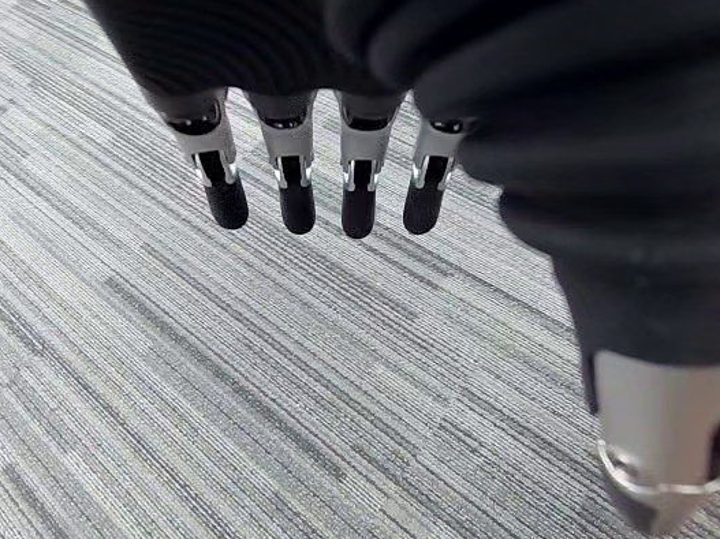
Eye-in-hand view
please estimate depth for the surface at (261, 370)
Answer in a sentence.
Its depth is about 50.0 cm.
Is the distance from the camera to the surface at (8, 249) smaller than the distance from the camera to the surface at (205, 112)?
no
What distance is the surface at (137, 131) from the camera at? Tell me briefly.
Looks like 73.2 cm.
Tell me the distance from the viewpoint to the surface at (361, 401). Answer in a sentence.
Its depth is about 47.4 cm.
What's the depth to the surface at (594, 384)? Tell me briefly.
Roughly 7.5 cm.
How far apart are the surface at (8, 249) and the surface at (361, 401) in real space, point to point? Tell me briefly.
Roughly 59.3 cm in a straight line.
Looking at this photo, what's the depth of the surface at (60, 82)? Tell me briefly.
About 81.4 cm from the camera.
